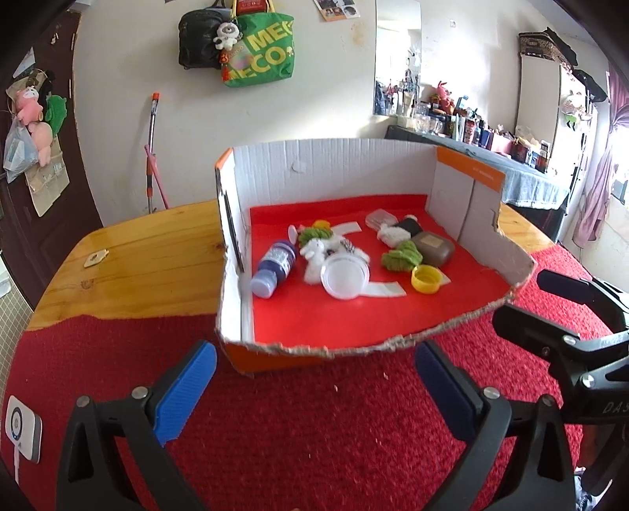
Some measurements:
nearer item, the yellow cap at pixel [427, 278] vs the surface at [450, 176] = the yellow cap at pixel [427, 278]
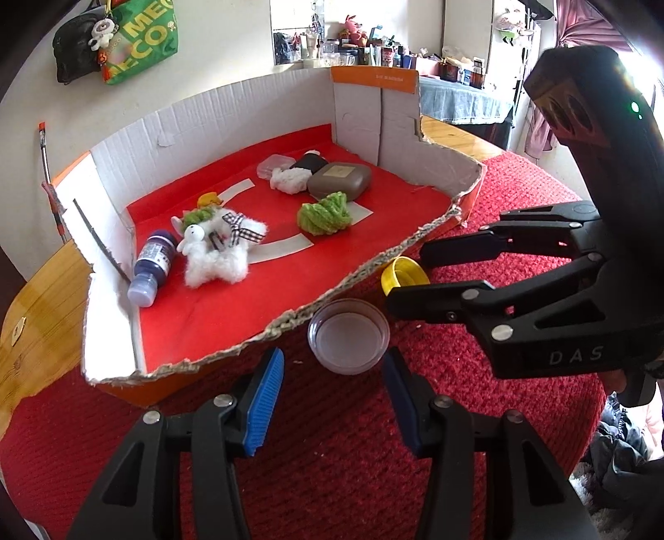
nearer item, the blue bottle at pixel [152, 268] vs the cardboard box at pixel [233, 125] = the blue bottle
